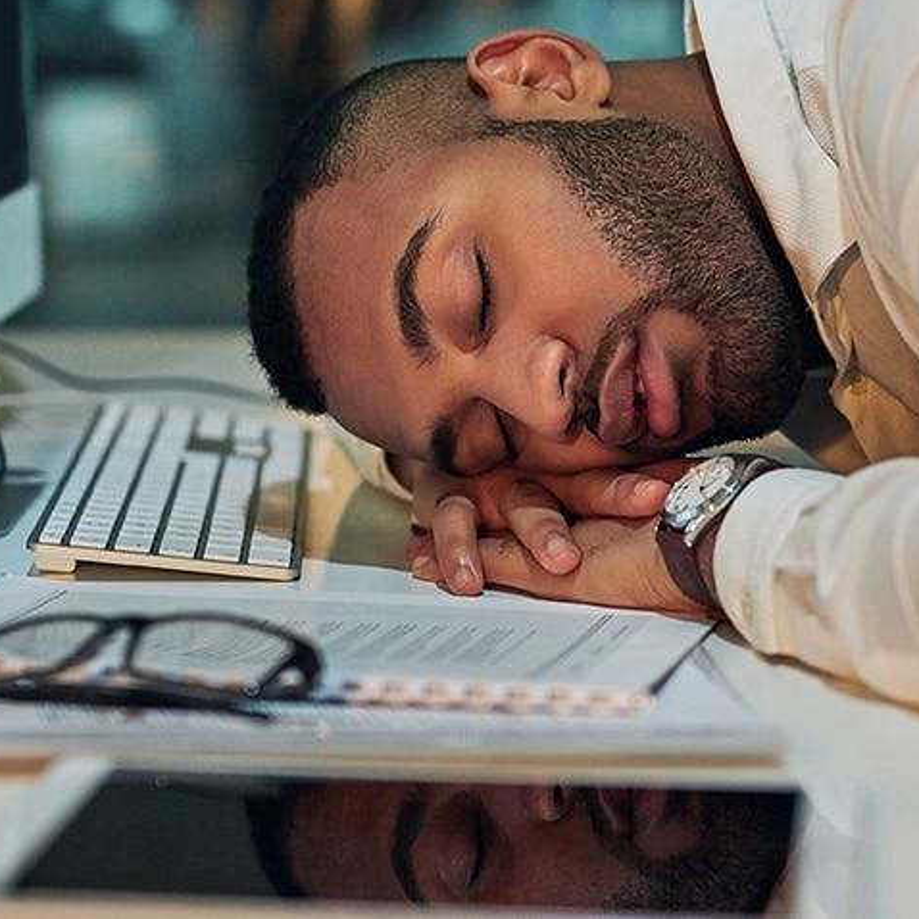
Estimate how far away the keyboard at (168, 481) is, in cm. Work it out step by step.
Edges: (30, 537), (300, 546)
Actual span ≈ 17.3 cm
Span in pixels = √((300 − 30)² + (546 − 537)²) = 270 px
Focal length ≈ 2090 px
Distance = focal length × actual span ÷ span in pixels = 2090 × 17.3 ÷ 270 = 133.9 cm
